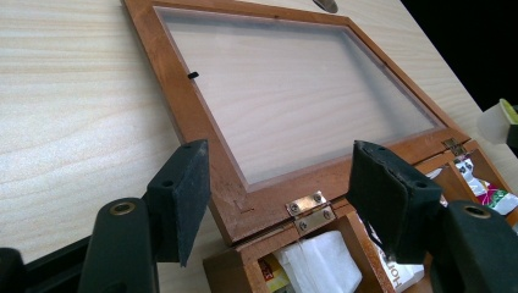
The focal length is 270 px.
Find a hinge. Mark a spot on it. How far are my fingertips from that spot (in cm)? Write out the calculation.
Where the fingertips would meet: at (281, 164), depth: about 11.4 cm
Hinge: at (309, 210), depth: about 12.8 cm
Forward = object depth - fingertip depth = 12.8 - 11.4 = 1.4 cm
Right of the fingertips: about 1.5 cm
Down from the fingertips: about 2.3 cm
Total distance = sqrt(forward^2 + right^2 + down^2) = sqrt(1.4^2 + 1.5^2 + 2.3^2) = 3.1 cm
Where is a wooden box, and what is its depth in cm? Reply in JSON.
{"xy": [282, 86], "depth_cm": 23.8}
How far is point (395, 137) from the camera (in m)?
0.28
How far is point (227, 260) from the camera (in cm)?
11.2
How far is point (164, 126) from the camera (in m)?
0.17
